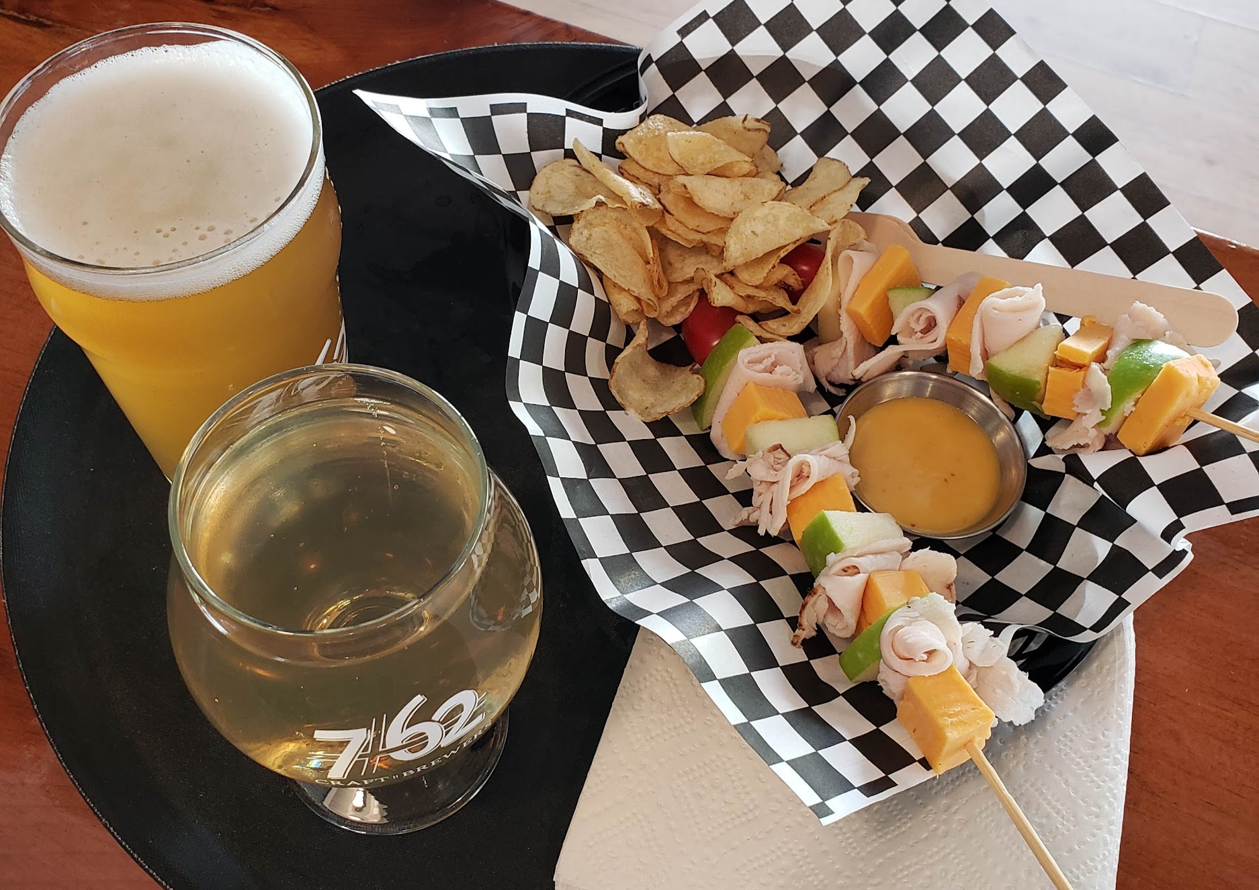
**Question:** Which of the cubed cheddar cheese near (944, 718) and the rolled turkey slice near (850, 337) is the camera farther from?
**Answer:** Looks like the rolled turkey slice.

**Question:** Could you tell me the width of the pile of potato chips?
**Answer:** Probably around 111 millimeters.

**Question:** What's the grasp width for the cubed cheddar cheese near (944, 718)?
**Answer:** The cubed cheddar cheese near (944, 718): about 23 millimeters.

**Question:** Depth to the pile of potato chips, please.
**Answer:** Looks like 554 millimeters.

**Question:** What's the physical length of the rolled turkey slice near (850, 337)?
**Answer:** around 51 millimeters

